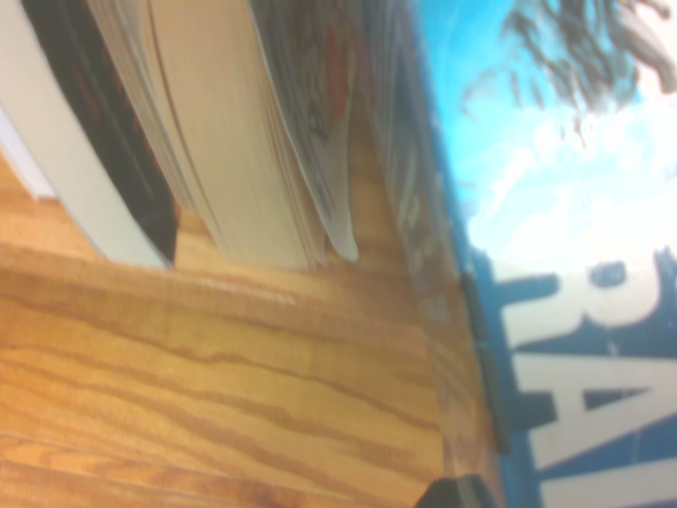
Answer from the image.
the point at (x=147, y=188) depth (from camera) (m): 0.190
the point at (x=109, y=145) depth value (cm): 17.1
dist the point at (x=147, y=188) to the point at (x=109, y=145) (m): 0.022
